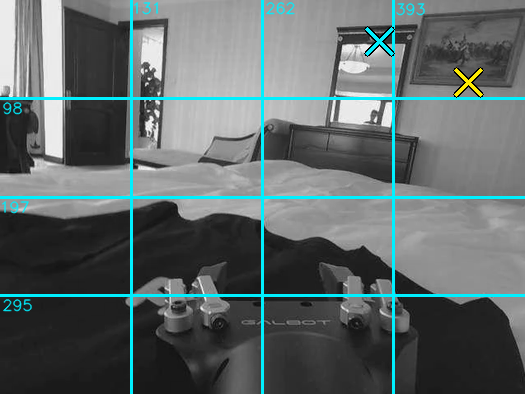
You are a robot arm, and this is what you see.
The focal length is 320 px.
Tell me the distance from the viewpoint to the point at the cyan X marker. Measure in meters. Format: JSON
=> {"value_m": 3.08}
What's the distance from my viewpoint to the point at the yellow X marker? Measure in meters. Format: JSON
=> {"value_m": 2.85}
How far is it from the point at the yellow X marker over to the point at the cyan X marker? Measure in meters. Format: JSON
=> {"value_m": 0.88}
